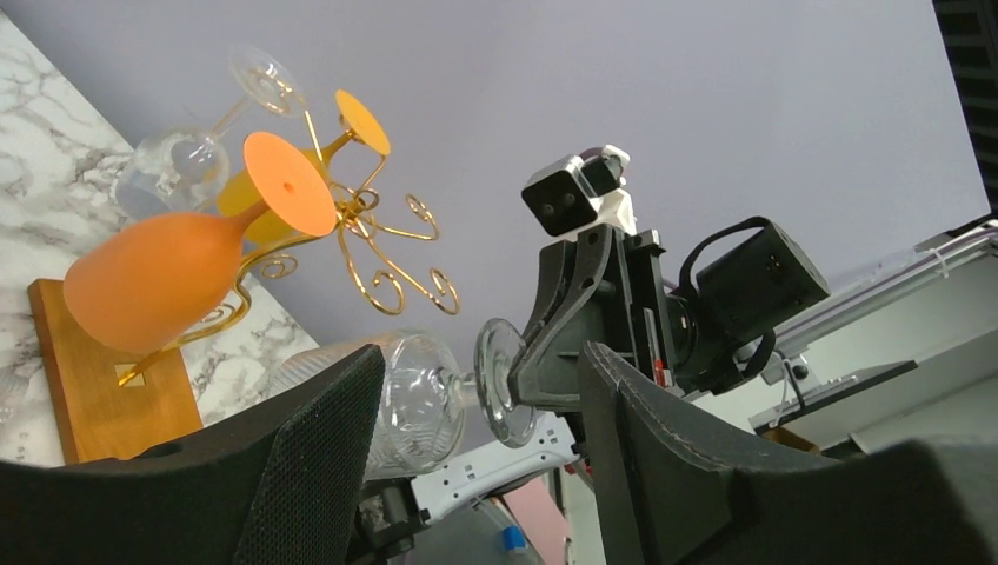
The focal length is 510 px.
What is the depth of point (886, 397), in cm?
265.7
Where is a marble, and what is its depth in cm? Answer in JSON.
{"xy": [64, 150], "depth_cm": 60.0}
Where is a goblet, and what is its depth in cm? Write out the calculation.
Location: (174, 173)
Endpoints: (132, 218), (281, 66)
Apparent size = sqrt((281 - 132)^2 + (218 - 66)^2) = 213 px
Actual size ≈ 18.6 cm
Depth = focal length * actual size / apparent size = 510 * 18.6 / 213 = 44.5 cm
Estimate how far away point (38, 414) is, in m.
0.441
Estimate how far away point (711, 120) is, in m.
0.690
